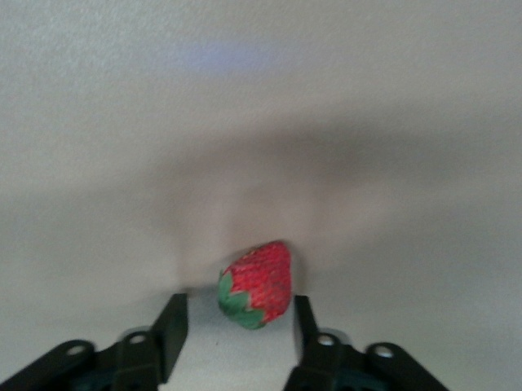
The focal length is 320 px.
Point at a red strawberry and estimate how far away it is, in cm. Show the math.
Location: (256, 283)
Opposite edges: (222, 311), (290, 266)
Apparent size = sqrt((290 - 222)^2 + (311 - 266)^2) = 82 px
Real size: about 3.4 cm
Depth = focal length * real size / apparent size = 320 * 3.4 / 82 = 13.3 cm
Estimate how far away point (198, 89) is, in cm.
12.6
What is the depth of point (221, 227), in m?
0.14
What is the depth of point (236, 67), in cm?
12.3
